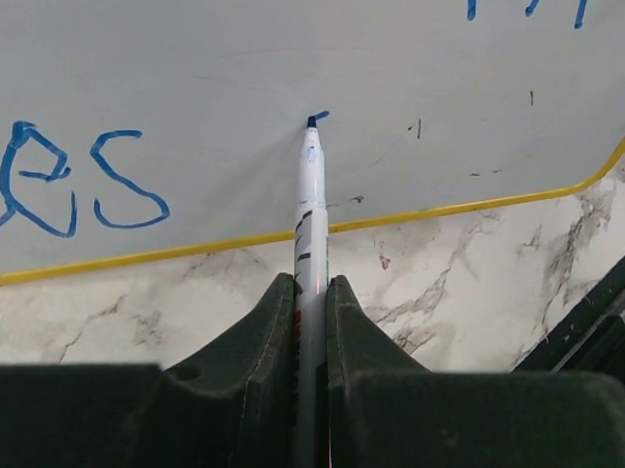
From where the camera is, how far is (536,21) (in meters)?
0.147

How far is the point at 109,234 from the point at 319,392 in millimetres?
109

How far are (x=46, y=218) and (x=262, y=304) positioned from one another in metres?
0.091

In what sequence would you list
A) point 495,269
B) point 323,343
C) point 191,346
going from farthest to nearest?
point 495,269 > point 191,346 > point 323,343

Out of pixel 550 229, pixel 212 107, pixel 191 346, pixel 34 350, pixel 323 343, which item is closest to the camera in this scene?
pixel 323 343

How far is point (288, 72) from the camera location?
5.47 inches

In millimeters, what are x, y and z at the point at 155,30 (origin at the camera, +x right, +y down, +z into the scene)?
(-40, -51, 119)

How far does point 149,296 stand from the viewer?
0.698 feet

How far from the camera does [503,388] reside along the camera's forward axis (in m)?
0.034

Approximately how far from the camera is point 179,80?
13.2cm

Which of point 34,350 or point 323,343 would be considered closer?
point 323,343

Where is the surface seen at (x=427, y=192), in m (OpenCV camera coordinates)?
(0.050, -0.018, 0.204)

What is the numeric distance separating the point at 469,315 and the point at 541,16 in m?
0.193

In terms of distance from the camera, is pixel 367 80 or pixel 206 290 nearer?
pixel 367 80

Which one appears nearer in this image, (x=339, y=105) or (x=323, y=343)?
(x=323, y=343)

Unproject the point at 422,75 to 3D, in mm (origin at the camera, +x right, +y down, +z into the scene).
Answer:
(36, -52, 153)

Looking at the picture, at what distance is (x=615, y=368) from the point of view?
339 millimetres

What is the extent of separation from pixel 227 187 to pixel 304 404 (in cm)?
9.1

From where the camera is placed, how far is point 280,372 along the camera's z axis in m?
0.094

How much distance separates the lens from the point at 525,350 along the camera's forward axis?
312 mm

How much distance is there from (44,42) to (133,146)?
0.038 metres

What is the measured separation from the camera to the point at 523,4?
14.1 cm

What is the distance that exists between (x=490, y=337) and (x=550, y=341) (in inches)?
2.46
